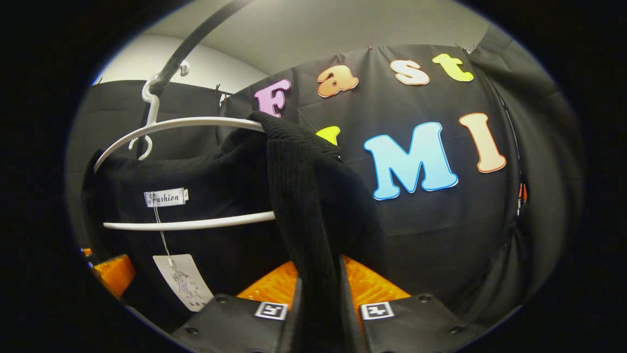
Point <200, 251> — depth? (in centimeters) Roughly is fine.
12
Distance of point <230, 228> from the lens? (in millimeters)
127
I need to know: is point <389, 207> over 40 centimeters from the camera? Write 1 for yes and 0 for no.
1
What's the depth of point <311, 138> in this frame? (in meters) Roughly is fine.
0.13
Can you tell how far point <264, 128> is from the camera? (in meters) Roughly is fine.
0.12
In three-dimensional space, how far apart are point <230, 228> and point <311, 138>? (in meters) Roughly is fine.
0.10
